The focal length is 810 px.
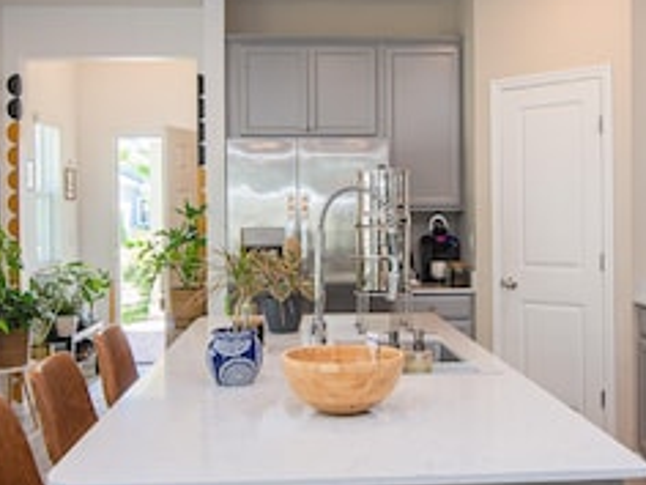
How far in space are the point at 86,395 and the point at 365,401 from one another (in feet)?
3.68

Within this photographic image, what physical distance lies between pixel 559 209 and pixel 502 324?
757 millimetres

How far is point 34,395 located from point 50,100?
5.60 m

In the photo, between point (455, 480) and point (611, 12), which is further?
point (611, 12)

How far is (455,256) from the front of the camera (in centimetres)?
510

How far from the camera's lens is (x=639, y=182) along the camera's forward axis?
161 inches

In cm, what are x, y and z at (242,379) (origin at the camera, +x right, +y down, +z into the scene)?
(-22, 38, 228)

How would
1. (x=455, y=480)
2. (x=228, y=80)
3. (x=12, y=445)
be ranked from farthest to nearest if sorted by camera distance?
(x=228, y=80) → (x=12, y=445) → (x=455, y=480)

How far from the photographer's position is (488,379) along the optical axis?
2314mm

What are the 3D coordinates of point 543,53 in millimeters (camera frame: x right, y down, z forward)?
(1236, -1057, 4428)

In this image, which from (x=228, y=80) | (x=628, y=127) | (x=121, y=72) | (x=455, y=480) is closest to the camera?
(x=455, y=480)

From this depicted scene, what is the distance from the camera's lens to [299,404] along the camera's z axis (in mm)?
2060

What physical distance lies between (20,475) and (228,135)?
3239 mm

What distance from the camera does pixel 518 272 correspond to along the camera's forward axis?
456 centimetres

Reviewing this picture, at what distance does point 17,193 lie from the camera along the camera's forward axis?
17.8 feet

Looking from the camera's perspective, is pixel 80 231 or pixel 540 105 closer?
pixel 540 105

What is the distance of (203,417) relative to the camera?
1.95 m

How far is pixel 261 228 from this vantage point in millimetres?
5048

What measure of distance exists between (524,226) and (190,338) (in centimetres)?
217

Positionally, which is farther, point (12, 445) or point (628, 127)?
point (628, 127)

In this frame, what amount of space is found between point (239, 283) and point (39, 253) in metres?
4.86

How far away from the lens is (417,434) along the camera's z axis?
1742 millimetres

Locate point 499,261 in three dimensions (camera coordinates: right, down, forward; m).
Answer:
(1.03, 0.11, 4.65)
